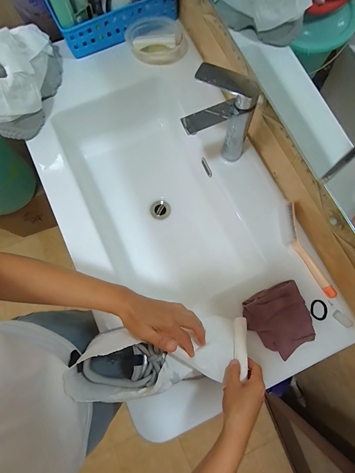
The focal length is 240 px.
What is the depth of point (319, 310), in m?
0.531
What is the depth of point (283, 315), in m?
0.506
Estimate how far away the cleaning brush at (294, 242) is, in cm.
54.5
